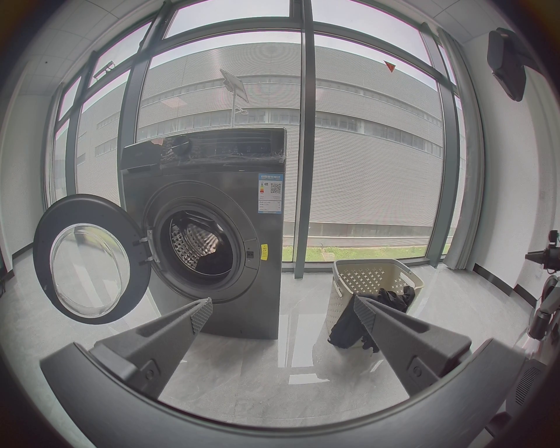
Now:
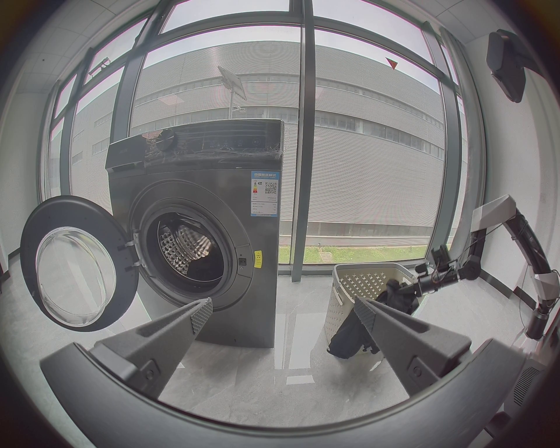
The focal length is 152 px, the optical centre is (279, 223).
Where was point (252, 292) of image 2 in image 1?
[258, 283]
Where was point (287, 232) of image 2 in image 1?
[290, 232]
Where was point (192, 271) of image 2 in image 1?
[201, 265]
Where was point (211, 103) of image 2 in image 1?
[217, 107]
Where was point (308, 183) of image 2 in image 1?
[310, 183]
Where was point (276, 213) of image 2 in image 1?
[280, 211]
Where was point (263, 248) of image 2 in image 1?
[269, 242]
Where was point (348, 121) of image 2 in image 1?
[350, 122]
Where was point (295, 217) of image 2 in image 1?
[298, 218]
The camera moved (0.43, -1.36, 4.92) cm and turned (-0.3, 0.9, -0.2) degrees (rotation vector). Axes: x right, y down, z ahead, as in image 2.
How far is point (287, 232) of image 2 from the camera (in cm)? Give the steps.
Match in image 1: (290, 232)
Lens distortion: small
With the camera's turn undone = (290, 232) rotated by (0.3, -0.9, 0.2) degrees = (288, 231)
Parallax in x = 288 − 287 = 1 px, too small to triangulate
Depth by eye ≈ 106.5 cm
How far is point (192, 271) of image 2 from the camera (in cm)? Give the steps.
Match in image 1: (201, 265)
Lens distortion: too large to triangulate
Depth by eye ≈ 53.8 cm
